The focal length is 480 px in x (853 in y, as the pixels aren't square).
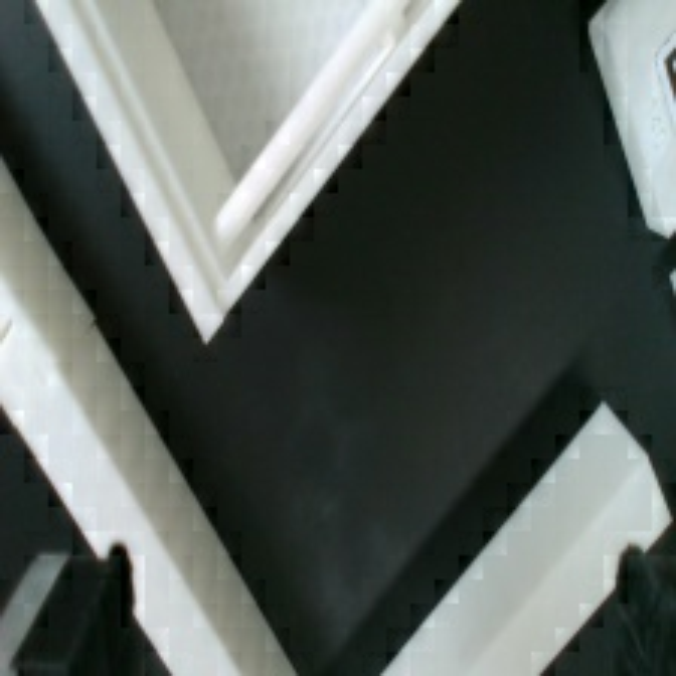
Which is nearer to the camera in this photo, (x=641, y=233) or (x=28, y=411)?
(x=28, y=411)

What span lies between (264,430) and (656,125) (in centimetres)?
16.5

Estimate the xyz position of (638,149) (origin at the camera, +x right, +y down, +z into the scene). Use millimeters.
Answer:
(110, -39, 179)

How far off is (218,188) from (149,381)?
0.07 metres

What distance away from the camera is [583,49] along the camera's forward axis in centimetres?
18.2

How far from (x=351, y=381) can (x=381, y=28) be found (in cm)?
9.3

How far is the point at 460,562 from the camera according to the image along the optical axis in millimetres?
217

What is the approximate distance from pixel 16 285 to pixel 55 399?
0.082ft

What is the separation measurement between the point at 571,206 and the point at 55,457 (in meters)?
0.20

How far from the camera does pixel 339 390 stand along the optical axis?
201mm

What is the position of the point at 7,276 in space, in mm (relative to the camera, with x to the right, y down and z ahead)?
(-112, -11, 160)

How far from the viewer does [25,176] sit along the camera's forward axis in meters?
0.18

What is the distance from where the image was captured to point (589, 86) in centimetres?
18.4

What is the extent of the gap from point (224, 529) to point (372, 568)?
67mm

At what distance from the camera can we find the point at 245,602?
20.9 cm

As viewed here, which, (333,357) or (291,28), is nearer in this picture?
(291,28)

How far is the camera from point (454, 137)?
0.18m

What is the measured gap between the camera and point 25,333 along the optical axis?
0.16m

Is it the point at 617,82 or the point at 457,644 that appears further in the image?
the point at 457,644

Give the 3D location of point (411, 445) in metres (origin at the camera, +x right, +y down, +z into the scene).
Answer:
(0.030, 0.027, 0.206)

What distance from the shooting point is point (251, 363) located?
0.20 m
